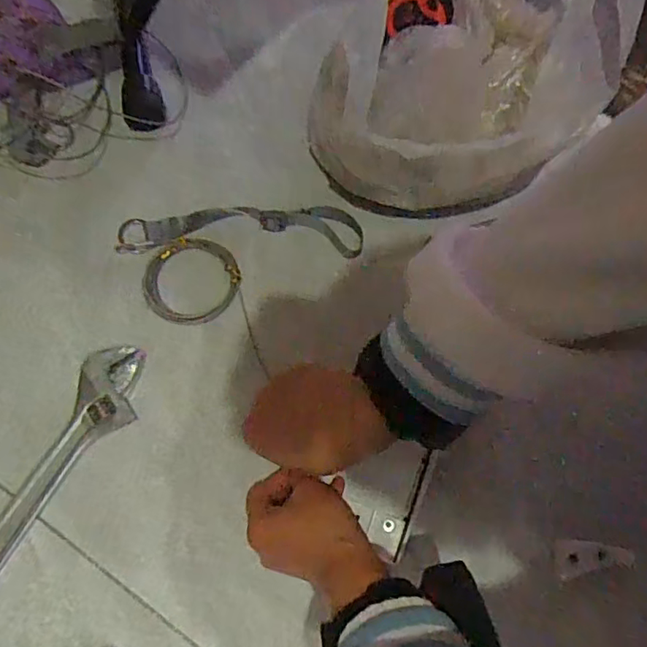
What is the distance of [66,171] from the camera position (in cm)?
55.2

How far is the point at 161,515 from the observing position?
18.02 inches

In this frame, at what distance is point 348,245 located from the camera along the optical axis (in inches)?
20.64

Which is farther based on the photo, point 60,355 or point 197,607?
point 60,355

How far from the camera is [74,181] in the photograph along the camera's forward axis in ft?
1.80

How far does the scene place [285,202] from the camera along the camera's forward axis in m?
0.54

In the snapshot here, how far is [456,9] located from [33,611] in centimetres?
57.3

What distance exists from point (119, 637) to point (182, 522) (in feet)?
0.30

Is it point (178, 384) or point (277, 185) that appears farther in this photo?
point (277, 185)

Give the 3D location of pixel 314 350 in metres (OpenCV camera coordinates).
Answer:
(-0.008, 0.024, 0.495)

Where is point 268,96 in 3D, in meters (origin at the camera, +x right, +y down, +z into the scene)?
(-0.056, -0.231, 0.577)

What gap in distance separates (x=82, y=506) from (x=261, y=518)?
16.1cm

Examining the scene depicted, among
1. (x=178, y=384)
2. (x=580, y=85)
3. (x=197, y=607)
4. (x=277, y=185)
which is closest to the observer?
(x=580, y=85)

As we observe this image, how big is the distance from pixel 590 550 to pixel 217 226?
0.41 m

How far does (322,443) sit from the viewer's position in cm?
35.1

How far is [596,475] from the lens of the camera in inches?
17.81

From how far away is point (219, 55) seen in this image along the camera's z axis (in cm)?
59.2

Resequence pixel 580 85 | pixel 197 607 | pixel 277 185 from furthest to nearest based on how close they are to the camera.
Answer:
1. pixel 277 185
2. pixel 197 607
3. pixel 580 85

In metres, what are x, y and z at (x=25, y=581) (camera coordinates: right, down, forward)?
(-0.234, 0.203, 0.446)

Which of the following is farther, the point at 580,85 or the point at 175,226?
the point at 175,226

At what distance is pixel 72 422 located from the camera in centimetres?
46.8

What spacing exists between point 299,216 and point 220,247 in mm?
78

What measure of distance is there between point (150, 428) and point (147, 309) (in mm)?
104
